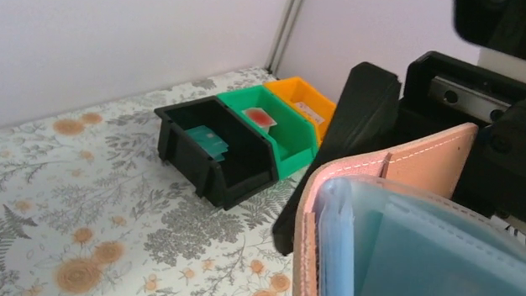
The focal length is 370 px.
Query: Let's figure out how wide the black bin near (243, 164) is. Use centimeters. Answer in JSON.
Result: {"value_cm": 12.9}
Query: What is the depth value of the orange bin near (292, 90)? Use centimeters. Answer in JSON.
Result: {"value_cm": 79.5}
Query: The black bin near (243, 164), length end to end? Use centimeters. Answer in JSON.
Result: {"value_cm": 18.8}
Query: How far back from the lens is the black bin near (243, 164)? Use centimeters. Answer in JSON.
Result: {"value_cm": 62.8}
